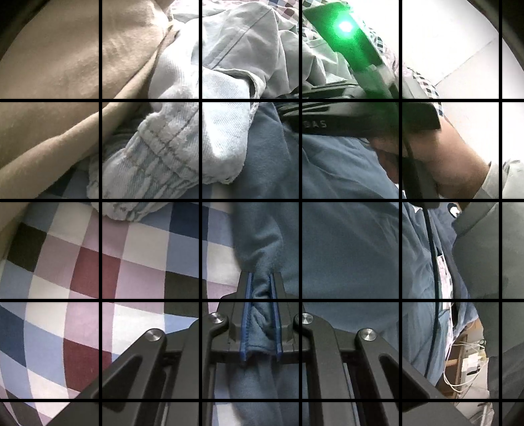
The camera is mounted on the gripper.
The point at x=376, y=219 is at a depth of 18.3 cm.
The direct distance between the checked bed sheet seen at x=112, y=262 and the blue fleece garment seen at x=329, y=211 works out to 15.0 cm.
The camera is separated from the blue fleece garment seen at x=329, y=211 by 15.6 cm.
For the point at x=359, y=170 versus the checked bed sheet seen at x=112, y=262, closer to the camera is the checked bed sheet seen at x=112, y=262.
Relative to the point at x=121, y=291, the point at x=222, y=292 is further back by 3.1 cm.
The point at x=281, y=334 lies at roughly 6.8 cm from the camera.
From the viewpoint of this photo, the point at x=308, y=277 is 12.7 cm away.
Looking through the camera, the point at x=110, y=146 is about 8.2 cm away.
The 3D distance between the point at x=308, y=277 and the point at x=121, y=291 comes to 11.0 cm.
